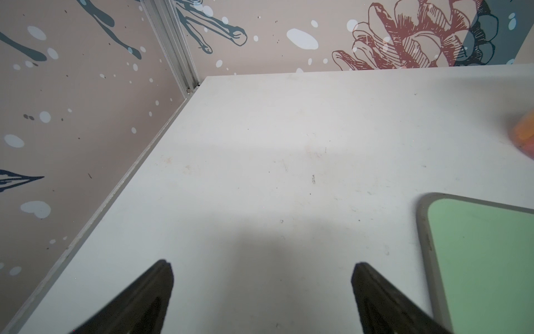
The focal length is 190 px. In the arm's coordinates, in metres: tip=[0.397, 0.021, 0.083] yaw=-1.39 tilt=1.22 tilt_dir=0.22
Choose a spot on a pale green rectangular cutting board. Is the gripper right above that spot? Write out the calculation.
Pale green rectangular cutting board: at (475, 235)
Going straight down, the gripper lands at: (275, 299)
Gap right in the image ≈ 0.170 m
Gap up in the image ≈ 0.037 m
Image right, in the arm's axes = (cos(yaw), sin(yaw)) = (cos(-1.39), sin(-1.39)) = (0.180, -0.984)
Image up, in the arm's axes = (-sin(yaw), cos(yaw)) = (0.984, 0.180)
Move = gap right * image right + gap up * image up = 0.170 * (0.180, -0.984) + 0.037 * (0.984, 0.180) = (0.067, -0.161) m
New position = tip + move = (0.397, 0.021) + (0.067, -0.161) = (0.464, -0.140) m
Distance to move = sqrt(0.067^2 + (-0.161)^2) = 0.174 m
Lined up (within 0.02 m)? 0.174 >= 0.02, so no
